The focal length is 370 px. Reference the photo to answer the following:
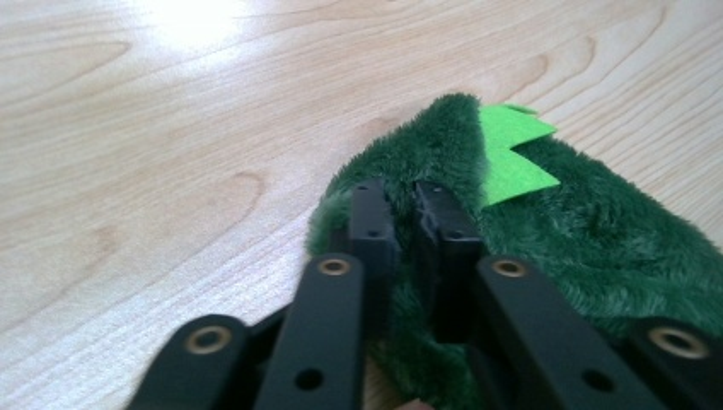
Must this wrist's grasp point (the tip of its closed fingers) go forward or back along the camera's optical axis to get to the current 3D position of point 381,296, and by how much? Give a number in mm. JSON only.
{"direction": "back", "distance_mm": 38}

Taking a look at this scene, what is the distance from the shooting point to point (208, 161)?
112 mm

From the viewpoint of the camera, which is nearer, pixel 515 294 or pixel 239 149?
pixel 515 294

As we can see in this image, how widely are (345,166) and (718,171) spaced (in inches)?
6.54

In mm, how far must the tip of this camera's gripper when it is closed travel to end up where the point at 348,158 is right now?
28

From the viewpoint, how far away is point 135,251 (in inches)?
3.83

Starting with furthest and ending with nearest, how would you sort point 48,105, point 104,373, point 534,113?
1. point 534,113
2. point 48,105
3. point 104,373

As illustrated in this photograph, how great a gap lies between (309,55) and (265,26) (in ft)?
0.067

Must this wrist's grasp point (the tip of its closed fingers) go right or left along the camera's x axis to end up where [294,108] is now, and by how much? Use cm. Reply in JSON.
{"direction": "left", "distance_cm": 3.3}

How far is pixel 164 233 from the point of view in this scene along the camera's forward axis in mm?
101

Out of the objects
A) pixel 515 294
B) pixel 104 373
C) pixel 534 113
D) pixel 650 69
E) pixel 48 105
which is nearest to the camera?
pixel 515 294

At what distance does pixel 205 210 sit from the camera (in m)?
0.106

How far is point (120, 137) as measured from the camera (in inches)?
4.29

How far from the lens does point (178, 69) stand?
123mm

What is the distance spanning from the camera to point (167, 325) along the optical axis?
0.092 m

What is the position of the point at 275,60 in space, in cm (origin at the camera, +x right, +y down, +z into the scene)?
(-3.0, -5.2, 13.3)

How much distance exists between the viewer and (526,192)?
0.338ft

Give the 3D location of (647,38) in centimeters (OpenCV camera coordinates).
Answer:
(14.9, -8.6, 19.0)

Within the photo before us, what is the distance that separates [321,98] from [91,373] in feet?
0.333

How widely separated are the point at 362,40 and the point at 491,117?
60mm

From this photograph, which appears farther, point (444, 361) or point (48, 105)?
point (48, 105)

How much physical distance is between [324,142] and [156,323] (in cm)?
7.1

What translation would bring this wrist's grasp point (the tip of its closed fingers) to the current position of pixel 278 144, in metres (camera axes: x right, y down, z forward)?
(-0.037, -0.026, 0.007)

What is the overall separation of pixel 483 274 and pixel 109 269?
91 millimetres

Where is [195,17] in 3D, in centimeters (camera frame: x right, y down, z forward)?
(-6.0, -6.8, 13.3)

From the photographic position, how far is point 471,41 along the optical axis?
160 mm

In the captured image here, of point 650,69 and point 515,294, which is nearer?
point 515,294
